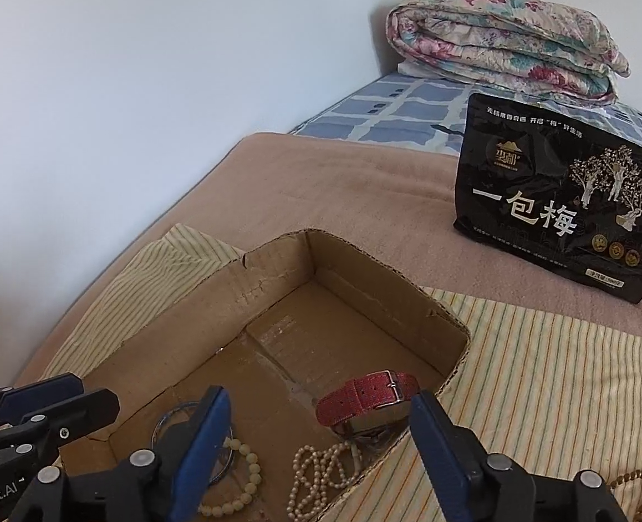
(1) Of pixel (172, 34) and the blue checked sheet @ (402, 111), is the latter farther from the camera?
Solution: yes
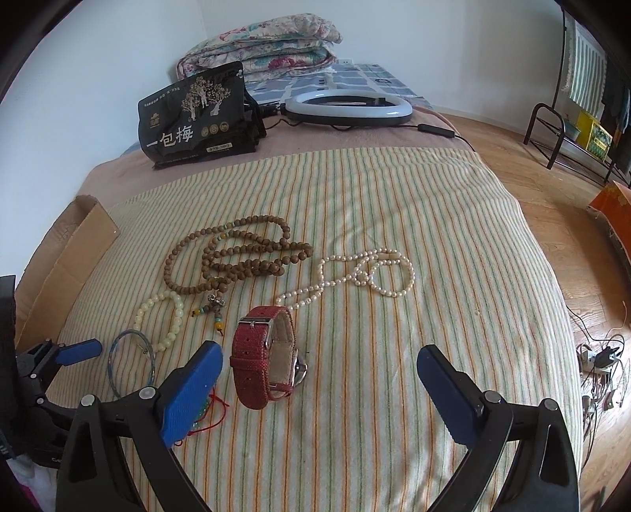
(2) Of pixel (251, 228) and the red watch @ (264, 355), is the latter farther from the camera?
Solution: no
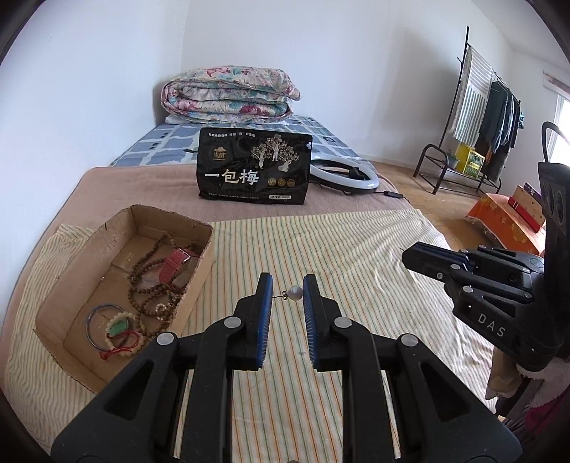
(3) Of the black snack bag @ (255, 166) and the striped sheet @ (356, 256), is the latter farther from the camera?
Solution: no
